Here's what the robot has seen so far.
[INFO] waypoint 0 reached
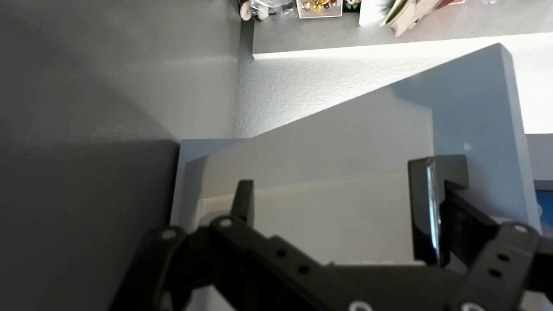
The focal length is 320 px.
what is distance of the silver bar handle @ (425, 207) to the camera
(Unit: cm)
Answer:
13.5
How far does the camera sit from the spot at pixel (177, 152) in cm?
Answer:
49.6
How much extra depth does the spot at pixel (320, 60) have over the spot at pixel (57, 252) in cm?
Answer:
52.7
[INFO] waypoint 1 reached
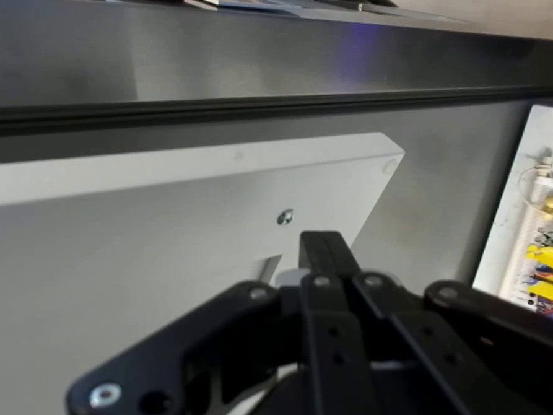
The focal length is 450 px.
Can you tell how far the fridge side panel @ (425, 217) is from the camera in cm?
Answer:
63.8
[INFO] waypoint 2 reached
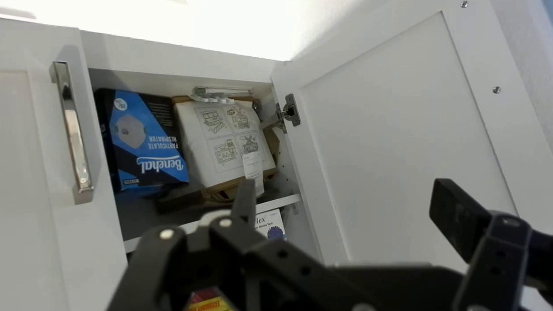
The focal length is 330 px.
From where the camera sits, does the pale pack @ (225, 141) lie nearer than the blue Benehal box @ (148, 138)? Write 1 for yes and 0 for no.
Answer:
0
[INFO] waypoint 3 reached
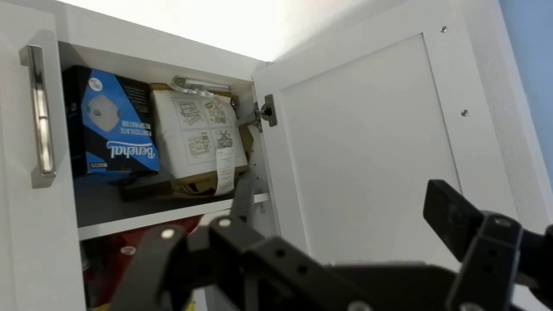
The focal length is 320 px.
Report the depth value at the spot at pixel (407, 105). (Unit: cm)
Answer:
49.7
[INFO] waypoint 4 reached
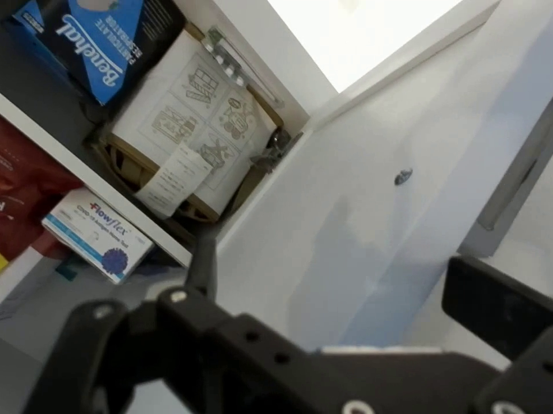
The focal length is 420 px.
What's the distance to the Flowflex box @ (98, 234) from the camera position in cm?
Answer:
49.2
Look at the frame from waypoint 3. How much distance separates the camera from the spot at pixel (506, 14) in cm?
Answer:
48.1
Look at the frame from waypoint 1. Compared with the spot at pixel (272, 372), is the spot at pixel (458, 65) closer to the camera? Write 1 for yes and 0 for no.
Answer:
0
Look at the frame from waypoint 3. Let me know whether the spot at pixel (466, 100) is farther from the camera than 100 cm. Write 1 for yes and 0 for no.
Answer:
0
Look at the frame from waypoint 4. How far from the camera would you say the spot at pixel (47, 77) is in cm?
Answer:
62.8
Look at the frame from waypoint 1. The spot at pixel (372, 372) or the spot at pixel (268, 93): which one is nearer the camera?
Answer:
spot at pixel (372, 372)
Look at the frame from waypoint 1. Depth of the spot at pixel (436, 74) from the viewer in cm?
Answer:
51.8
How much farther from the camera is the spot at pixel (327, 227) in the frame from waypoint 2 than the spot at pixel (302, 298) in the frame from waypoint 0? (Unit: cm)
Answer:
53.6
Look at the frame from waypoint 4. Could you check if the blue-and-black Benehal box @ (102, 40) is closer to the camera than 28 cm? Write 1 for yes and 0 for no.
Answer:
0
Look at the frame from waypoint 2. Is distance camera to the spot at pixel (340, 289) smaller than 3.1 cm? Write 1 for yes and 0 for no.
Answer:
0
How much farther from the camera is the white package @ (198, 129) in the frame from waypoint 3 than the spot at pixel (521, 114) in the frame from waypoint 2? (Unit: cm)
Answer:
20.5
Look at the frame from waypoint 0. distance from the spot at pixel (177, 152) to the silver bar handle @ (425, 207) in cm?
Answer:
42.4
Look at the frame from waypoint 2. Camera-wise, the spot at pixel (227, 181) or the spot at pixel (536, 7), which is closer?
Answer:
spot at pixel (536, 7)
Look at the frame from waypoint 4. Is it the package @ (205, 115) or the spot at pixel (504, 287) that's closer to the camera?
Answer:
spot at pixel (504, 287)
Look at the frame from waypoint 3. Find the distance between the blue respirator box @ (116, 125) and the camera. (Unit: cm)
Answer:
50.7
